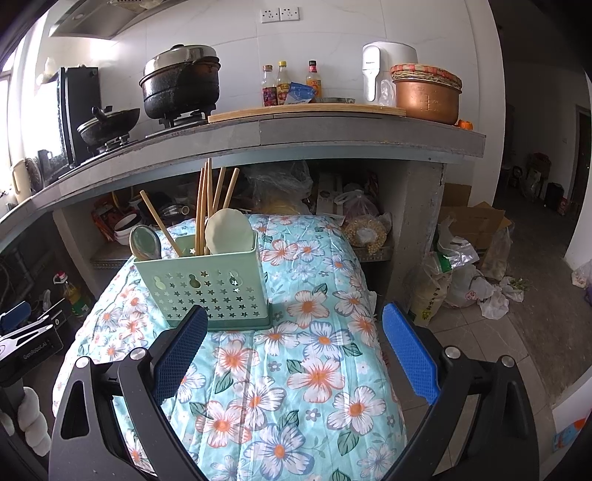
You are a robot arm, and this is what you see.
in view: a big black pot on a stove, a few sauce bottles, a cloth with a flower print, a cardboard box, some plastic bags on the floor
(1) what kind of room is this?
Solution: it's a home kitchen with a curved counter and a tiled wall.
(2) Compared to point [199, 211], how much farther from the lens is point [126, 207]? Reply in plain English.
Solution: Estimated 69.2 centimeters.
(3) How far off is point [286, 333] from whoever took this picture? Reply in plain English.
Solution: Approximately 32.0 centimeters.
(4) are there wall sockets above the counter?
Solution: yes, up on the wall
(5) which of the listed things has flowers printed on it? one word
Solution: cloth
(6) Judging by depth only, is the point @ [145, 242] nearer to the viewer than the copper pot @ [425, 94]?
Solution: Yes.
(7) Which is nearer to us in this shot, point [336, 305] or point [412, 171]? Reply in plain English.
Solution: Point [336, 305] is nearer the lens.
